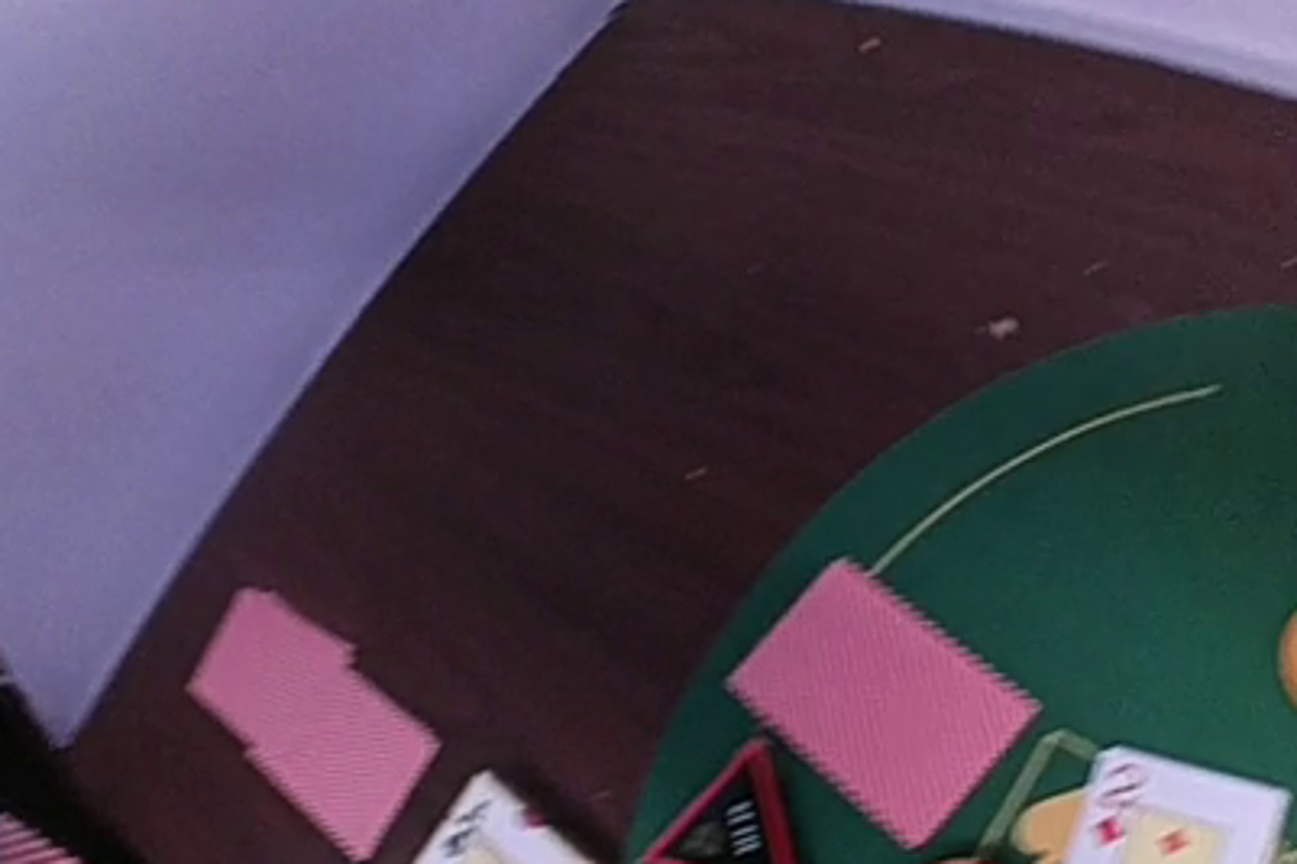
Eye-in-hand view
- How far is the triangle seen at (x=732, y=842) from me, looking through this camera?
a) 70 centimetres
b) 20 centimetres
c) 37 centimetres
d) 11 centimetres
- c
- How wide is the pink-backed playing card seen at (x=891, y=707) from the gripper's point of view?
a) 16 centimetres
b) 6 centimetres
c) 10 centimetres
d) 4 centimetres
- b
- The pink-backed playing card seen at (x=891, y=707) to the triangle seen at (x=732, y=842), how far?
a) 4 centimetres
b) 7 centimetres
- b
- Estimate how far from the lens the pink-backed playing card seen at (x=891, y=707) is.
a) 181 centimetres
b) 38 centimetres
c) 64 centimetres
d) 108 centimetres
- b
